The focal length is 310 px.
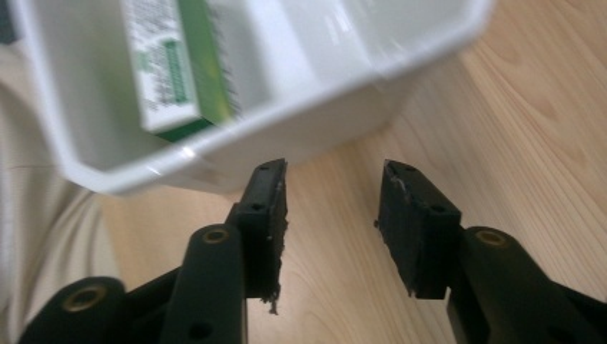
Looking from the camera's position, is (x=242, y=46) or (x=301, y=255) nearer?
(x=301, y=255)

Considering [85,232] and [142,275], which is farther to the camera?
[85,232]

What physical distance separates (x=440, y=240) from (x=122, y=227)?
251 mm

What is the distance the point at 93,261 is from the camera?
27.8 centimetres

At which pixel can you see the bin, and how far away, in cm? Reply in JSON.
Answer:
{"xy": [301, 108], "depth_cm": 12.8}

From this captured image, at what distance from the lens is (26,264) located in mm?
271

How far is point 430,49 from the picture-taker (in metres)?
0.12

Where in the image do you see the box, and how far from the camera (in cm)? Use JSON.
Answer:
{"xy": [178, 65], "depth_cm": 15.3}

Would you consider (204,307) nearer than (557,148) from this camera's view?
Yes

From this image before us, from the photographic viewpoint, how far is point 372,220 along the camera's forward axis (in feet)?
0.76

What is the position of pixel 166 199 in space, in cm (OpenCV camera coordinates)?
(-10.9, 2.3, 24.8)

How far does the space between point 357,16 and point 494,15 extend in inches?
4.29

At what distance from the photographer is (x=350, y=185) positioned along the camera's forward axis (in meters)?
0.24

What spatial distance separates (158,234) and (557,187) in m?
0.30

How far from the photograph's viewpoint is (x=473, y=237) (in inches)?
2.72

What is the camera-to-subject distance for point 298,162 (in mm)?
234

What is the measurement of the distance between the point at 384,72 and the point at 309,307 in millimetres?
173

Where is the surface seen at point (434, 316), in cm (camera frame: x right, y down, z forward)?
(9.2, 10.1, 21.6)

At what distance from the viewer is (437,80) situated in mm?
243
